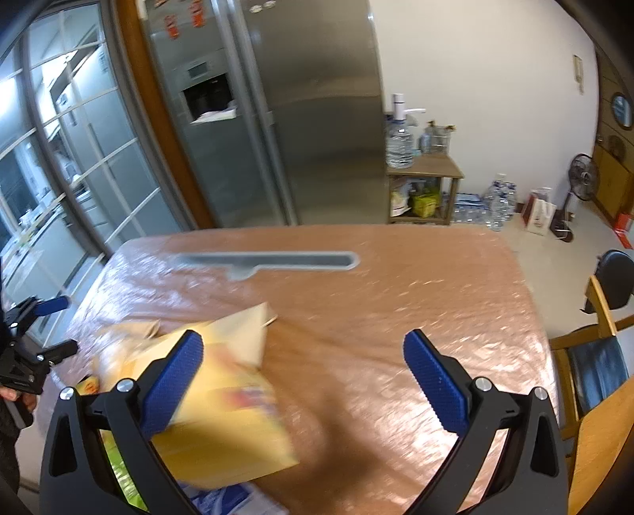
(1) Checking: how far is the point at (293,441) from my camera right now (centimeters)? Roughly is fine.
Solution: 15
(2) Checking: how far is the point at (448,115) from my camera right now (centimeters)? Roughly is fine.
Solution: 112
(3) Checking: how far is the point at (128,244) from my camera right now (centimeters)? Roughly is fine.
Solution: 41
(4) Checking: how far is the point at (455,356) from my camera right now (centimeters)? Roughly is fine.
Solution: 17
